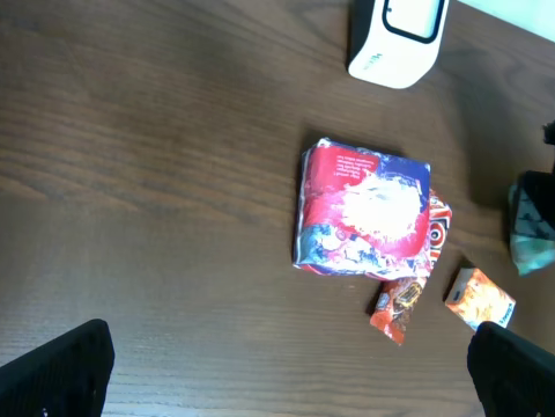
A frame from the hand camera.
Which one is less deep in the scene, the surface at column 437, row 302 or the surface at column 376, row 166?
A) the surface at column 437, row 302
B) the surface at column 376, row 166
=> B) the surface at column 376, row 166
